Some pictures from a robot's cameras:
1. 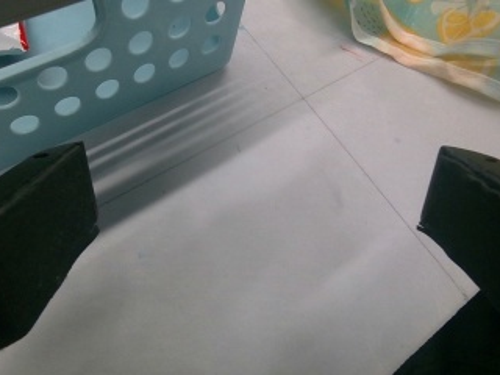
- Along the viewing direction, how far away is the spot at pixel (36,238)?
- Roughly 64 millimetres.
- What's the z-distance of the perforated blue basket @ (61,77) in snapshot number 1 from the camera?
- Roughly 103 millimetres.
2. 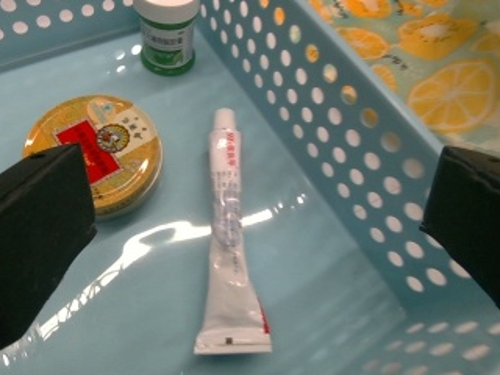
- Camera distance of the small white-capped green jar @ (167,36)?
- Roughly 208 millimetres.
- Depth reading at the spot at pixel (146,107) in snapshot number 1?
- Roughly 144 millimetres.
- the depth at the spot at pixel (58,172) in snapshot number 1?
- Roughly 70 millimetres.
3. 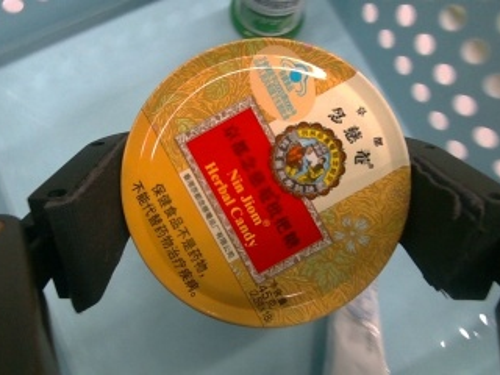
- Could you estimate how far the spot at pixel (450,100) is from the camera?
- Roughly 142 millimetres.
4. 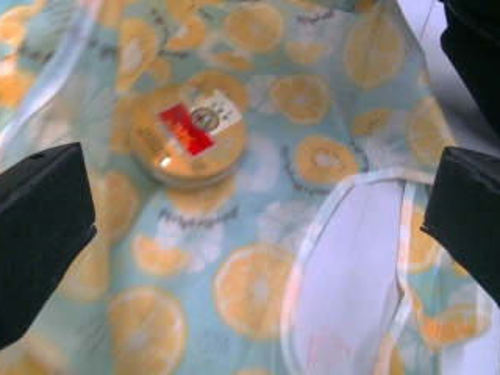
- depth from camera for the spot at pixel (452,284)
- Roughly 220 millimetres.
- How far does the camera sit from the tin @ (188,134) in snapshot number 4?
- Roughly 204 millimetres.
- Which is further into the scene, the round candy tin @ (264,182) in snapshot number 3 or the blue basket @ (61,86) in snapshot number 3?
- The blue basket.
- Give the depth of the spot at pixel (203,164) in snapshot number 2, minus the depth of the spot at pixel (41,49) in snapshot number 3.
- 42 millimetres.
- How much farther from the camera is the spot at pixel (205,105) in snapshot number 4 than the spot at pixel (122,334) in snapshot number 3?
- 71 millimetres.
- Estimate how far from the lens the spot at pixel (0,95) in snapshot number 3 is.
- Roughly 161 millimetres.
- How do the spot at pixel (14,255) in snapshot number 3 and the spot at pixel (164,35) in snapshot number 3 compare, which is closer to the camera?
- The spot at pixel (14,255) in snapshot number 3.
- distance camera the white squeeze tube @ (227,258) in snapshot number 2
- Roughly 166 millimetres.
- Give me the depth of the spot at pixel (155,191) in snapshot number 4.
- Roughly 206 millimetres.
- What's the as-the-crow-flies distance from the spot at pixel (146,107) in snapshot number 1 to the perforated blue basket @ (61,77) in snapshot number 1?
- Roughly 44 millimetres.
